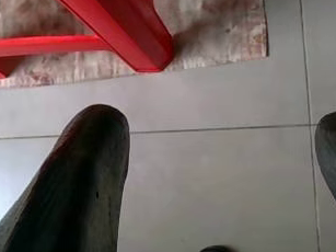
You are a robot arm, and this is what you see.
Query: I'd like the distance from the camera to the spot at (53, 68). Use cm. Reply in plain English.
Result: Seen from the camera, the spot at (53, 68) lies at a depth of 74.6 cm.
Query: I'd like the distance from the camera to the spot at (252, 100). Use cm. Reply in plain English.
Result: Seen from the camera, the spot at (252, 100) lies at a depth of 67.7 cm.
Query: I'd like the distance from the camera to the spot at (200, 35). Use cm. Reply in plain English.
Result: Seen from the camera, the spot at (200, 35) lies at a depth of 70.0 cm.
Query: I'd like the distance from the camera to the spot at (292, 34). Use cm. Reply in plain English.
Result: Seen from the camera, the spot at (292, 34) lies at a depth of 67.5 cm.
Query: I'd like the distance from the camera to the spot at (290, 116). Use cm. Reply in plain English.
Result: Seen from the camera, the spot at (290, 116) lies at a depth of 66.4 cm.
